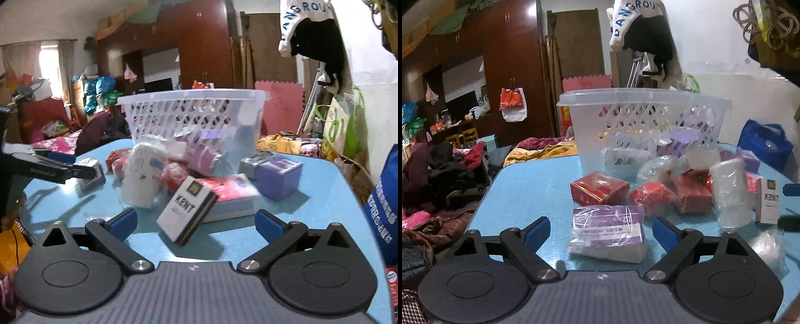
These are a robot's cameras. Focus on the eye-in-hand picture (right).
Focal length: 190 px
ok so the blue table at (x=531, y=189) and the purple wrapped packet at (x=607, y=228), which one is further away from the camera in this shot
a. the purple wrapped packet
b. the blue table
b.
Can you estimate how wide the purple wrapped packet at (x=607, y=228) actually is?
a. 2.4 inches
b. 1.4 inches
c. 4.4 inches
a.
